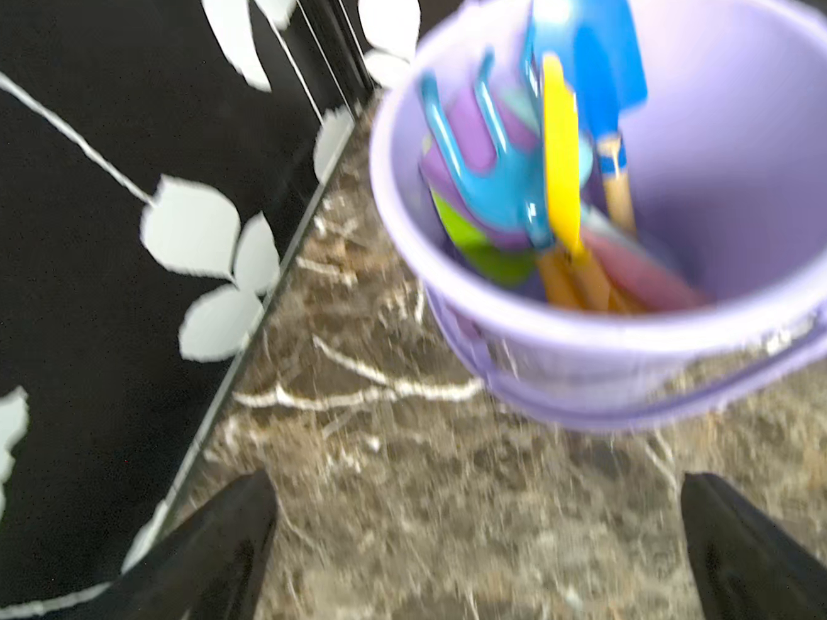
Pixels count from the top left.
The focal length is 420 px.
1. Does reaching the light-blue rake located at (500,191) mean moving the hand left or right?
Right
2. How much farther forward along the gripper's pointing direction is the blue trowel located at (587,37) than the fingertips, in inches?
8.1in
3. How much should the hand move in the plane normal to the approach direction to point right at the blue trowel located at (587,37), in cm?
6.4cm to the right / 8.1cm up
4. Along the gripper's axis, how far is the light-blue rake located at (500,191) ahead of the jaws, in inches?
6.4in
